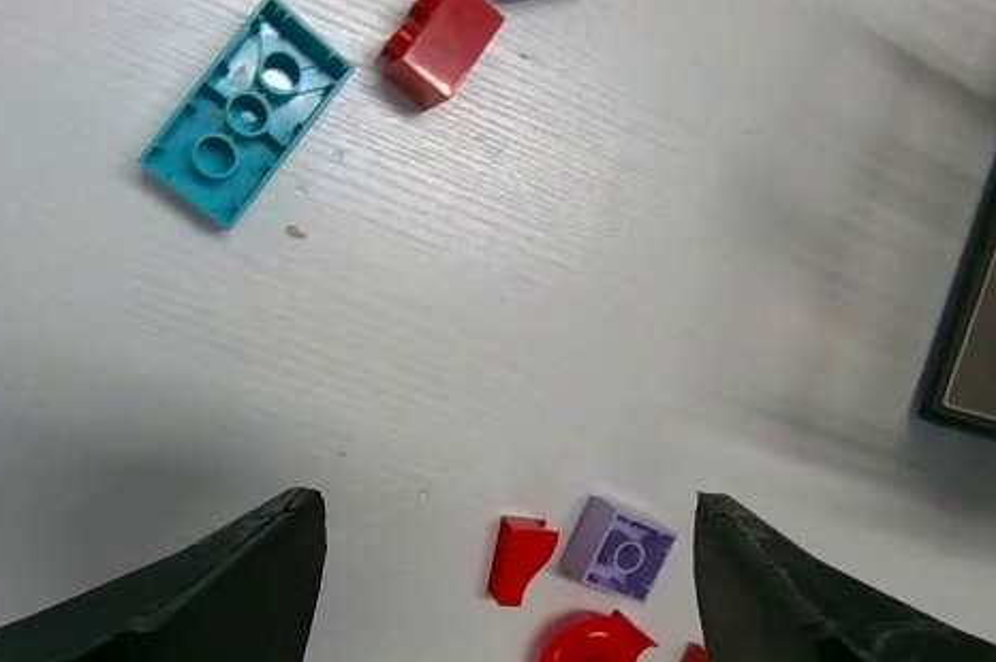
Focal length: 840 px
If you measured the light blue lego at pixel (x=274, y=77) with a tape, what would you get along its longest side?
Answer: ~6.4 cm
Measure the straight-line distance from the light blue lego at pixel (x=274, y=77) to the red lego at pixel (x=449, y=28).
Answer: ~5.6 cm
